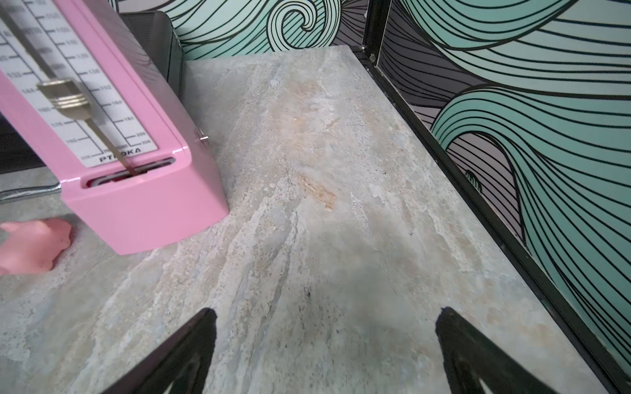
vertical aim offset for the pink metronome, gripper frame: 7 centimeters up.
the pink metronome L/R: Left.
end effector to the pink metronome axial: 8 centimeters.
